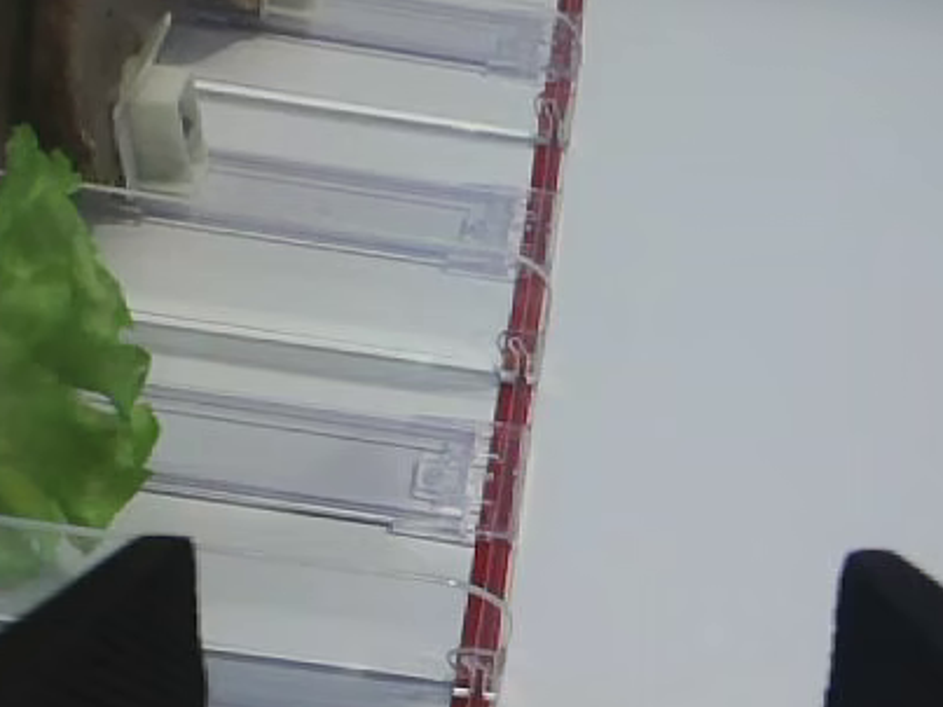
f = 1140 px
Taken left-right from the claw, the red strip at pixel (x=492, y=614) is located 10mm left.
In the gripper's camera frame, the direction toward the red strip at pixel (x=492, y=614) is down.
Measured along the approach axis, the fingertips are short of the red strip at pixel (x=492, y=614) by 165mm.
